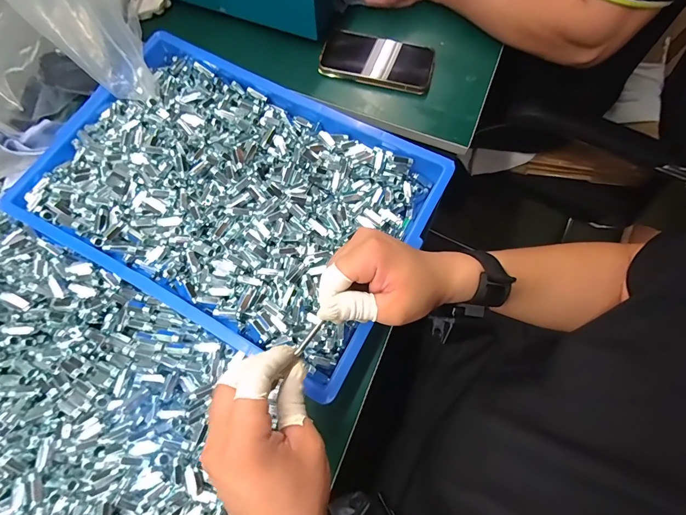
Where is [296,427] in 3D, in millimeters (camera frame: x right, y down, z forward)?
(-32, 119, 253)

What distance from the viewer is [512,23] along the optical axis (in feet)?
1.594

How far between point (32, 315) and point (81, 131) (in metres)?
0.218

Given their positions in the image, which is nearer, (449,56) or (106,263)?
(106,263)

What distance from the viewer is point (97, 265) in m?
0.378

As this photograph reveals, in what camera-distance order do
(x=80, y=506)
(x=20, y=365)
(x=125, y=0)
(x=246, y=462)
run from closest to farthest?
(x=246, y=462) < (x=80, y=506) < (x=20, y=365) < (x=125, y=0)

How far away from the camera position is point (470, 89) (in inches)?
19.34

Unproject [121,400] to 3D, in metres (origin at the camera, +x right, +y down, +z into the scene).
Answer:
(-0.218, 0.141, 0.356)

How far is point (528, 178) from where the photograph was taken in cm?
83.1

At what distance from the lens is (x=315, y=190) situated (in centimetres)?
42.4

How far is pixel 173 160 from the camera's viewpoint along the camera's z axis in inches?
15.85

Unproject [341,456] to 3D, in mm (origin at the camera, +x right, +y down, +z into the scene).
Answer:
(-2, 199, 361)

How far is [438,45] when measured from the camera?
1.690 ft

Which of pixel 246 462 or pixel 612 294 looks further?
pixel 612 294

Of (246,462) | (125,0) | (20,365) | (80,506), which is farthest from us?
(125,0)

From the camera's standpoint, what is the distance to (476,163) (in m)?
0.835

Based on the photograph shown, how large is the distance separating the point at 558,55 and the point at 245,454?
0.590 m

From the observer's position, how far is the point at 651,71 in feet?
2.671

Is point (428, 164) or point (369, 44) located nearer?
point (428, 164)

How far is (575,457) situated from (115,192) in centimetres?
48.0

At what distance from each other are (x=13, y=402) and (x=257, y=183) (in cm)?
32.7

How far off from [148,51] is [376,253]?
0.437m

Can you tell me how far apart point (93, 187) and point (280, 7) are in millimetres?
328
